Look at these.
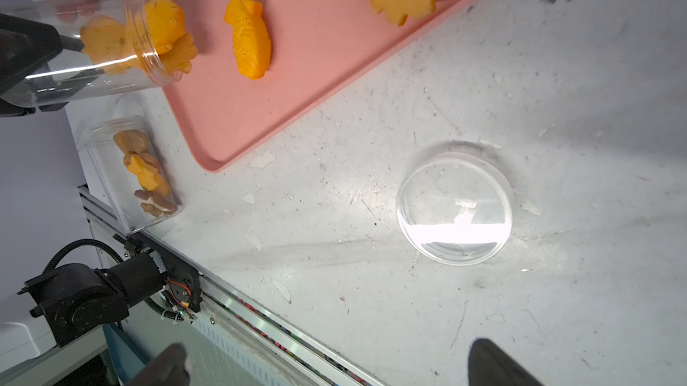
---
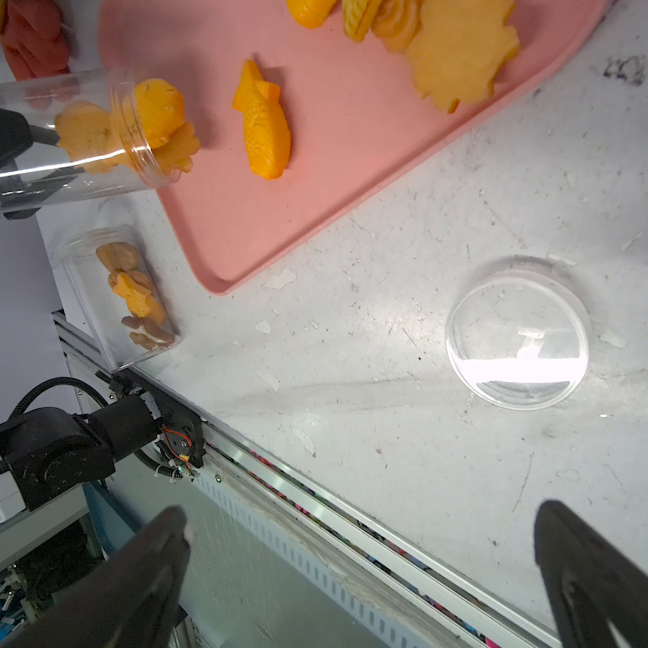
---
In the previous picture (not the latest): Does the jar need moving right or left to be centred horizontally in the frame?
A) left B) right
B
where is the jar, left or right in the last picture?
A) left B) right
A
